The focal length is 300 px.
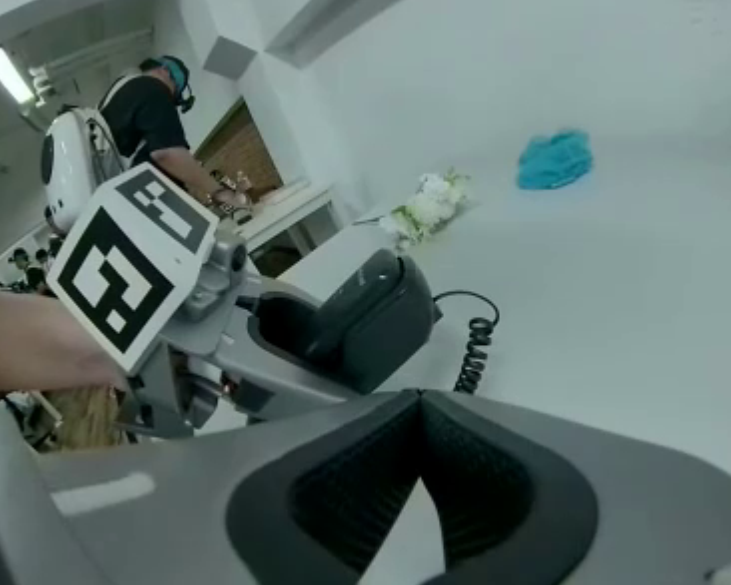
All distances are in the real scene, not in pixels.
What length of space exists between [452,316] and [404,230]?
207 mm

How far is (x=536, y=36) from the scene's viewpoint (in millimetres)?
532

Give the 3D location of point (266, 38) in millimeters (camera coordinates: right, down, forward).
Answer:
(-512, -1138, 1115)

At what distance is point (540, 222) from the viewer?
384 millimetres

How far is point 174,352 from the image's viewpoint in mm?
146

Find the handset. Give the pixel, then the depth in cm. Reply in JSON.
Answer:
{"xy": [358, 292], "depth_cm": 17.3}

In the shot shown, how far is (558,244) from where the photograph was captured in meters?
0.328

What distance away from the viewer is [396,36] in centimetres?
82.6

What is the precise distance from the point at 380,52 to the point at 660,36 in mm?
908

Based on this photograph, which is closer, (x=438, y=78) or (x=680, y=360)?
(x=680, y=360)

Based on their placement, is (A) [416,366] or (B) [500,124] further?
(B) [500,124]

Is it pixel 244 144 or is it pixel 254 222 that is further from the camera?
pixel 244 144

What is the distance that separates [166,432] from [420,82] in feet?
3.636

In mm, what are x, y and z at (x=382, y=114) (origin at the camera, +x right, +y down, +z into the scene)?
(48, -710, 1090)

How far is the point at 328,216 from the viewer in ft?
5.328

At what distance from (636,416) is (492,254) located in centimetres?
26.8

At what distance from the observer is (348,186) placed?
1.534m

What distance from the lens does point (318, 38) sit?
1084 mm
